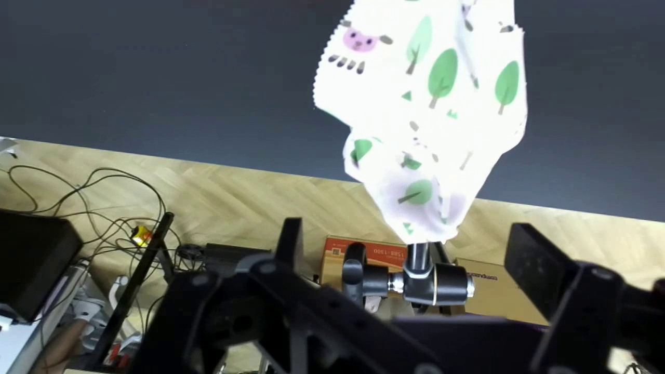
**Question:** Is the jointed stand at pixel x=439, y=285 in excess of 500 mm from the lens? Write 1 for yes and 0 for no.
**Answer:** 0

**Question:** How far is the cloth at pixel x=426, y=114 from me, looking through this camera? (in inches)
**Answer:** 6.4 in

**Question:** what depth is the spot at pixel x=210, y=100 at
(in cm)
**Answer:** 50.1 cm

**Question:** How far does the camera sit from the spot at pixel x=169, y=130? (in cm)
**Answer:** 54.5 cm

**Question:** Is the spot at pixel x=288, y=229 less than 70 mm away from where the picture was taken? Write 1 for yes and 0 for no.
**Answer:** 0

